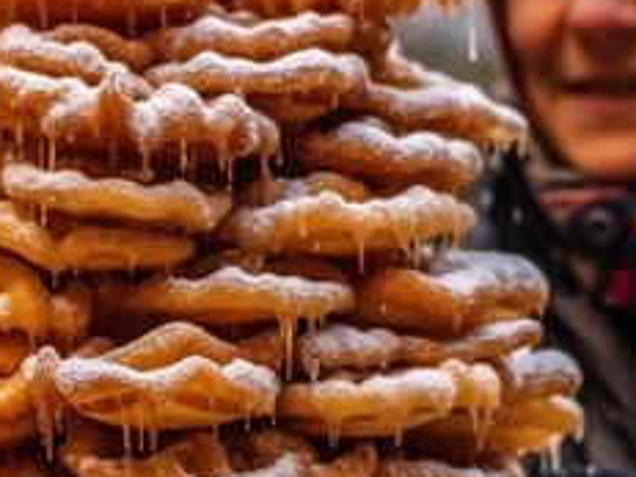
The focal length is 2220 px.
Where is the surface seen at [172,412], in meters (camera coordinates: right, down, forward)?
(-0.09, 0.11, 1.36)

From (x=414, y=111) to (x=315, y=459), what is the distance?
0.83ft

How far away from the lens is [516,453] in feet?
5.28

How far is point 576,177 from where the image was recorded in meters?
2.03

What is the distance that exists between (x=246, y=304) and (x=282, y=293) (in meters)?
0.02

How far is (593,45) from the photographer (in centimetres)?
199

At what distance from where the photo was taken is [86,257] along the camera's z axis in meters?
1.38

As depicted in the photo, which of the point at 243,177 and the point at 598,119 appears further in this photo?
the point at 598,119

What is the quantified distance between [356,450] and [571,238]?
1.99 ft

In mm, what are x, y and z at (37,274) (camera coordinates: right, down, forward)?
(-178, 23, 1403)

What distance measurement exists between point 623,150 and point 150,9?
0.68 meters

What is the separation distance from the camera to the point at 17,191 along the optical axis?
1.38 meters

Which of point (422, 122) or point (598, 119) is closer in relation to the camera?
point (422, 122)

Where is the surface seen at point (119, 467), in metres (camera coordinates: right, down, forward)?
(-0.12, 0.14, 1.37)

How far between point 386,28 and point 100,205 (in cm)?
29

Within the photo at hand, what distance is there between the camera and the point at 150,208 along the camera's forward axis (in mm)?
1367

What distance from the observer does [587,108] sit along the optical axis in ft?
6.65

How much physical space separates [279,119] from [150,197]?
0.13m

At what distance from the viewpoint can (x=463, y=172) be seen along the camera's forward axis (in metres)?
1.51

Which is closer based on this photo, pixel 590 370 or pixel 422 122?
pixel 422 122

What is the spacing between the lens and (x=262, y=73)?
1425 mm
